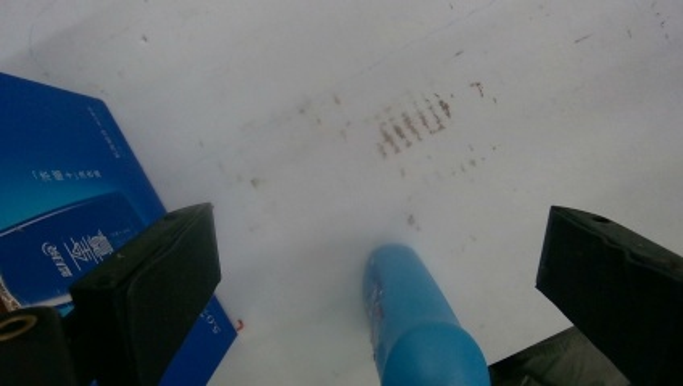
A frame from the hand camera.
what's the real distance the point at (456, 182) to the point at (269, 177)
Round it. 17 cm
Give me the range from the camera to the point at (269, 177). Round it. 31 cm
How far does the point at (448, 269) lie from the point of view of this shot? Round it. 32 cm
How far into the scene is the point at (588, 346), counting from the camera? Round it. 46 cm
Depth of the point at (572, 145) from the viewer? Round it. 31 cm
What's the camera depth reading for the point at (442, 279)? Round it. 32 cm
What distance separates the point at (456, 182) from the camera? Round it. 31 cm
